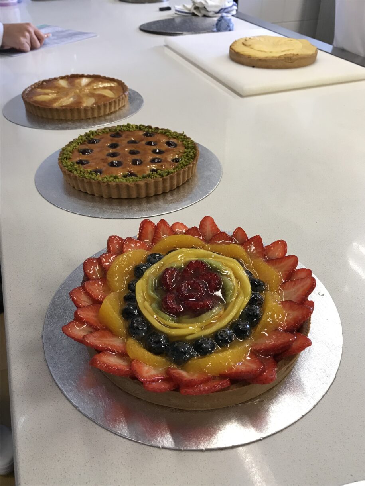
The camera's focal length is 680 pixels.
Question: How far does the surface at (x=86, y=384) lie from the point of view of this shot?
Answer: I'd say 0.700m.

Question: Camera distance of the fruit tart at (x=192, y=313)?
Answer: Approximately 0.690m.

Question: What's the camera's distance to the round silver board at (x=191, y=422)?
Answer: Maybe 0.665m.

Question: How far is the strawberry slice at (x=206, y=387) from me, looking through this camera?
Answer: Roughly 0.631m from the viewpoint.

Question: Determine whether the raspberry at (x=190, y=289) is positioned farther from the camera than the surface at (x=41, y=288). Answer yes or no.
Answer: no

